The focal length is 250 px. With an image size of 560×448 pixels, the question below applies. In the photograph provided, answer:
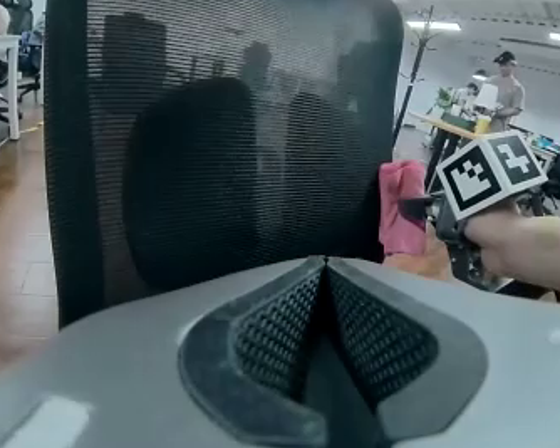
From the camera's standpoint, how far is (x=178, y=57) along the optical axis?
20.7cm

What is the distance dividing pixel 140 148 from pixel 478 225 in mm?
334

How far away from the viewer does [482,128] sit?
3.929 ft

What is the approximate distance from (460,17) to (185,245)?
219.88 inches

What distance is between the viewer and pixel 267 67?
9.74 inches

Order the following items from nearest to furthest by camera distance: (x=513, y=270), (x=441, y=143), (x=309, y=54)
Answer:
(x=513, y=270), (x=309, y=54), (x=441, y=143)

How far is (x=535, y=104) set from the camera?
9.537ft

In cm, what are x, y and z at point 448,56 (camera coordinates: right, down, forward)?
(330.5, -310.8, 349.7)

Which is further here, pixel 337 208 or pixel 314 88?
pixel 337 208

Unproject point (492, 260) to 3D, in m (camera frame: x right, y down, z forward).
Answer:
(0.202, 0.051, 0.207)

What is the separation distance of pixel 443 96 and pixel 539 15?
10.640 ft

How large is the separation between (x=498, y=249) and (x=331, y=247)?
20.0cm

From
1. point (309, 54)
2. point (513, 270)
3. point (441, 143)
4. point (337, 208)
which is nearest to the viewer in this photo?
point (513, 270)

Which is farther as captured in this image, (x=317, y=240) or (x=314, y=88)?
(x=317, y=240)

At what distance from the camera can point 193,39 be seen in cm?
20.7

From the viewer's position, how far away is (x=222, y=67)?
22.7 cm

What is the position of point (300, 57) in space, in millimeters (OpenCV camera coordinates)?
(21, -199, 261)

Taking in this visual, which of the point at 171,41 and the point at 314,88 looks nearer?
the point at 171,41

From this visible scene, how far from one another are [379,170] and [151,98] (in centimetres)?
30.8

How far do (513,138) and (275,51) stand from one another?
282 mm

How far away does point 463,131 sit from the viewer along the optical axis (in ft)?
4.190

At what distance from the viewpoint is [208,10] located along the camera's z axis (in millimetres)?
204

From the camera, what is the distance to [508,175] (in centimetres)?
17.1
